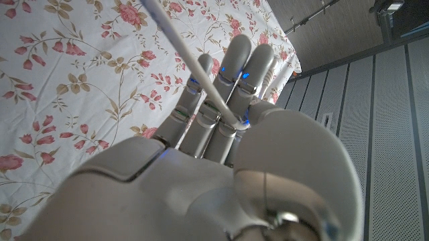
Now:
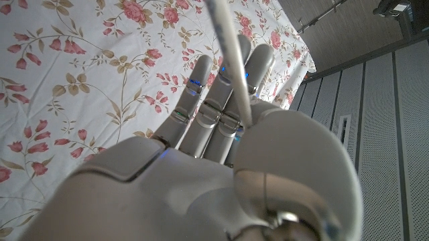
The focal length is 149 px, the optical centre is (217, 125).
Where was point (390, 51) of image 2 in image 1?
[372, 54]
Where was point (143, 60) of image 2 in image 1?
[138, 61]
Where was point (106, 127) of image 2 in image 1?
[105, 122]
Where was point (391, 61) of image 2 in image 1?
[371, 63]
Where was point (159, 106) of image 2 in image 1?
[153, 103]
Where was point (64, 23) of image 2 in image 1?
[65, 26]
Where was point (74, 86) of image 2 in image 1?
[76, 85]
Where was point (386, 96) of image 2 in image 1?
[364, 97]
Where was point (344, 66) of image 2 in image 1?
[330, 66]
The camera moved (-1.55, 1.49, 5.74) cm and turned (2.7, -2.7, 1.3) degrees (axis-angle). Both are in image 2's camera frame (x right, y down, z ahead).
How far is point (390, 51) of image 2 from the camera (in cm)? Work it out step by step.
Same point in image 1: (372, 54)
Lens distortion: small, but non-square pixels can throw off triangulation
Depth ≈ 143.5 cm
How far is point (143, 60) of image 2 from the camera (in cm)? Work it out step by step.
Same point in image 1: (138, 61)
Lens distortion: small, but non-square pixels can throw off triangulation
Depth ≈ 41.9 cm
